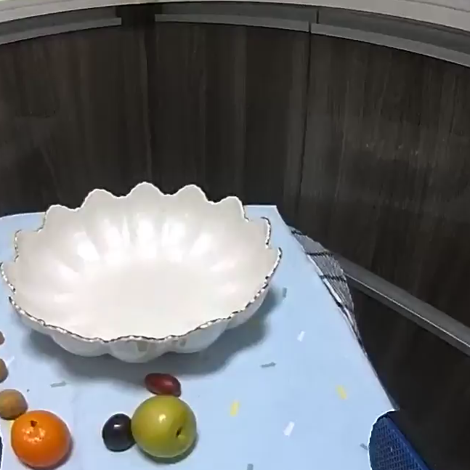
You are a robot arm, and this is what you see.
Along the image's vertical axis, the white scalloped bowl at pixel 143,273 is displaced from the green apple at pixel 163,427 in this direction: up.
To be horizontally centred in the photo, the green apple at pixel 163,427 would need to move right.
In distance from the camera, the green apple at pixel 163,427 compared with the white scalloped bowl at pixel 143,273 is closer.
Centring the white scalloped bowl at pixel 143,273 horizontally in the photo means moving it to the right.
